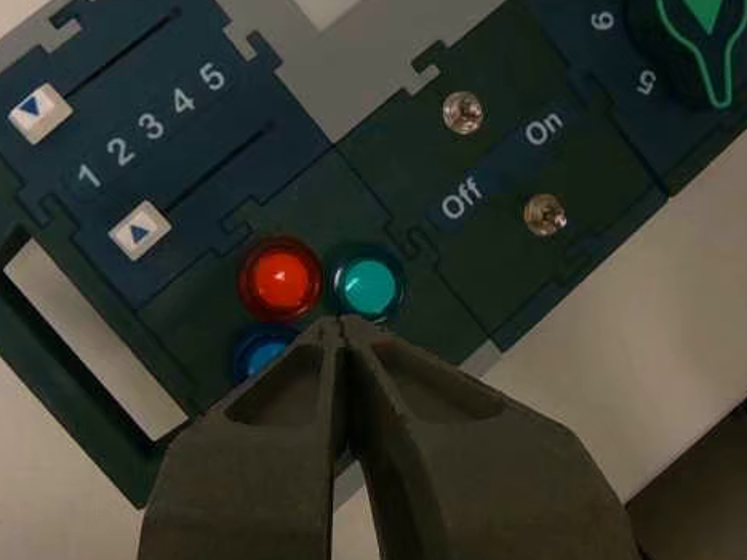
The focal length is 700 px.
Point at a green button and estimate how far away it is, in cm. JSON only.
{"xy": [370, 290], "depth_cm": 26.4}
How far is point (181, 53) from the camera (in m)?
0.264
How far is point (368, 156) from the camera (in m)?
0.274
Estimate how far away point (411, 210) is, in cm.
27.6
